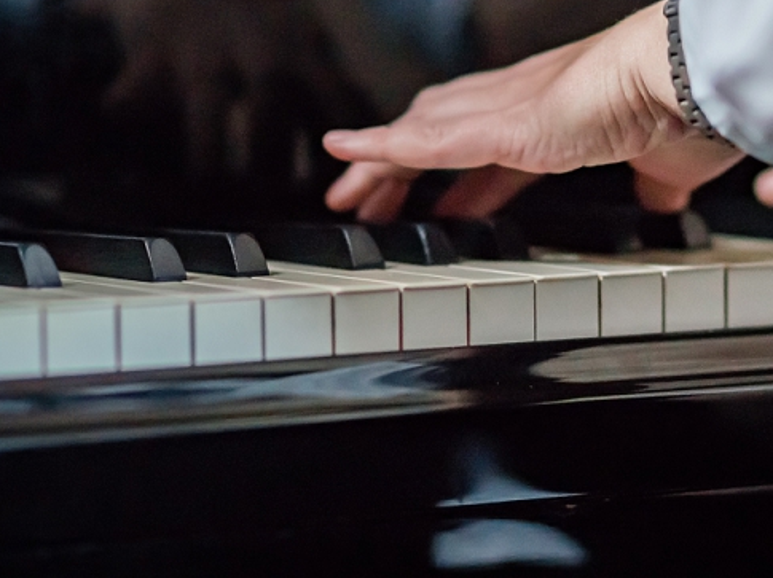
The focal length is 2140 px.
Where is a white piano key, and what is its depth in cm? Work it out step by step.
Position in the image: (415, 301)
Endpoints: (274, 263), (529, 328)
Size in pixels = √((529 - 274)² + (328 - 263)²) = 263 px
Real size ≈ 8.8 cm
Distance from the camera = focal length × real size / size in pixels = 2140 × 8.8 / 263 = 71.6 cm
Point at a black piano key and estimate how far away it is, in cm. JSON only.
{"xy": [58, 244], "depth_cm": 75.0}
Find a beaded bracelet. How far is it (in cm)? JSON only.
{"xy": [681, 70], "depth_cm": 71.2}
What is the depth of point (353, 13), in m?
0.831
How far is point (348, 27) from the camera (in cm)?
83.1
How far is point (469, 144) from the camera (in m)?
0.784
